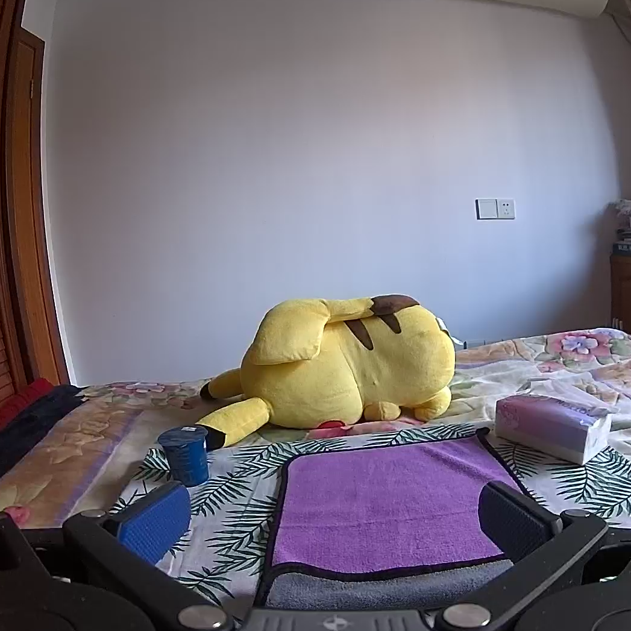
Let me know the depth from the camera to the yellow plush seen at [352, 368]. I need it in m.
0.762 m

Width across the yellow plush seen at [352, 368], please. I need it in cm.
22.3 cm

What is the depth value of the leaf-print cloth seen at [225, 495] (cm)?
53.1 cm

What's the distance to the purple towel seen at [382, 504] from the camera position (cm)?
48.2 cm

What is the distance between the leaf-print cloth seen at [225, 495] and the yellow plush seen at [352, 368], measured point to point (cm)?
32.6 cm

